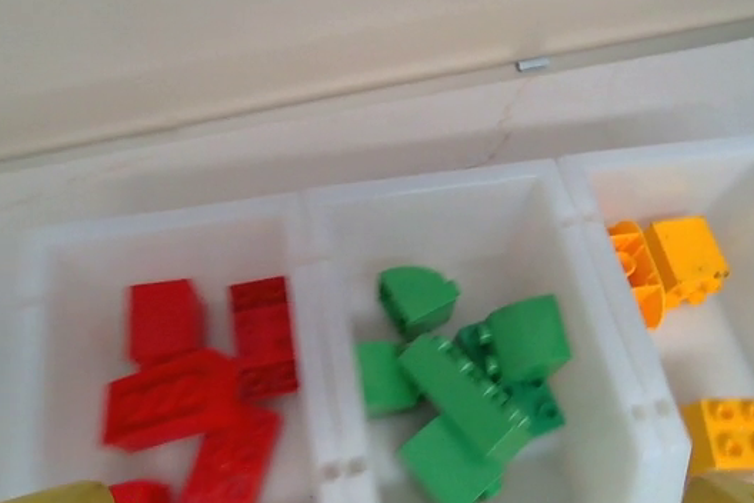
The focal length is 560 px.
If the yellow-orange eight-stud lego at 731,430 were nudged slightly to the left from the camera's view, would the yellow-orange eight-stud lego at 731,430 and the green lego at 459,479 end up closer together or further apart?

Closer together.

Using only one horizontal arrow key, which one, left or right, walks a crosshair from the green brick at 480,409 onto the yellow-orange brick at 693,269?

Right.

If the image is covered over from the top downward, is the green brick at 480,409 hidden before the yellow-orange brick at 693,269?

No.

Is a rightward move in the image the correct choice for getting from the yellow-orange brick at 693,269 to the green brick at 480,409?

No.

